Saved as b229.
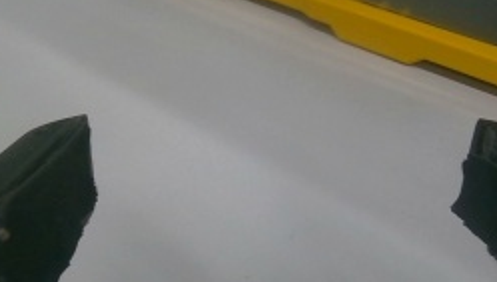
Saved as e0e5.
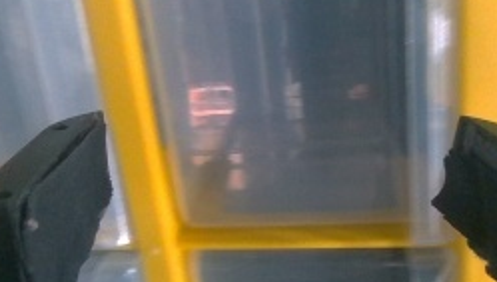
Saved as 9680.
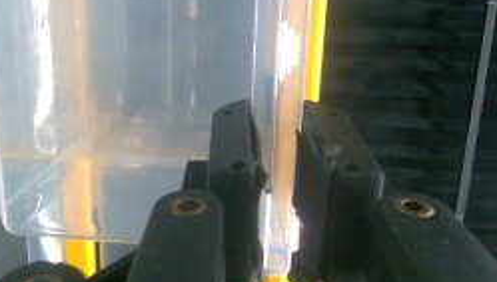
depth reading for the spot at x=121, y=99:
20.3 cm.
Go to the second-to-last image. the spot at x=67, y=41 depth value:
12.0 cm.
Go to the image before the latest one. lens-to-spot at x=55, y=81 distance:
12.6 cm.
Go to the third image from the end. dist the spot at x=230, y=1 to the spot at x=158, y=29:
6.6 cm.
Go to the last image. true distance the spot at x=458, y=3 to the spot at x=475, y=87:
47.0 cm.
